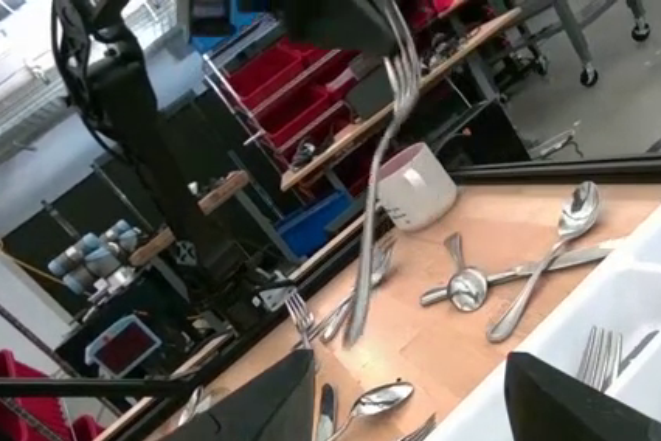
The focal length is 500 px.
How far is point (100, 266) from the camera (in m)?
2.722
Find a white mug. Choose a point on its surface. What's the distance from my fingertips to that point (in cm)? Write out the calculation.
Where the fingertips would meet: pixel (413, 369), depth ≈ 10.9 cm
White mug: pixel (416, 187), depth ≈ 65.5 cm
Forward = object depth − fingertip depth = 65.5 − 10.9 = 54.6 cm
Right of the fingertips ≈ 5.8 cm
Down from the fingertips ≈ -14.4 cm
Straight-line distance = √(forward² + right² + down²) = √(54.6² + 5.8² + (-14.4)²) = 56.8 cm
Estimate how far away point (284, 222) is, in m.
3.493
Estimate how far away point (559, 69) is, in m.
4.582
